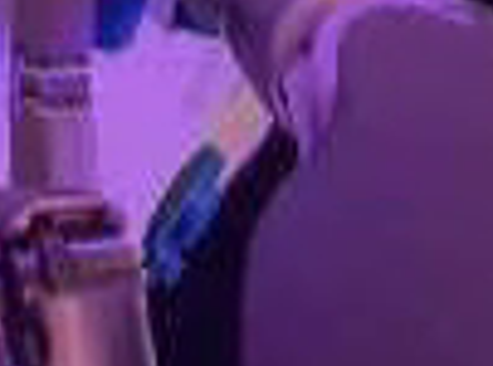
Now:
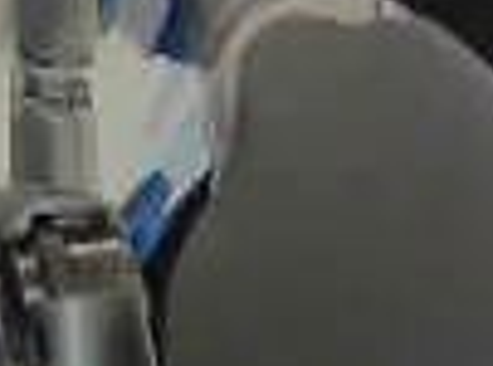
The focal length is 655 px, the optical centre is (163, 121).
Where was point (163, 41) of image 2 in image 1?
[180, 16]
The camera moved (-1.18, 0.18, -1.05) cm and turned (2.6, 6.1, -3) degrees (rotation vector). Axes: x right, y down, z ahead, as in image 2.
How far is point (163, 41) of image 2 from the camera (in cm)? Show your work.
In image 1: (180, 16)
Lens distortion: too large to triangulate
Depth ≈ 17.9 cm
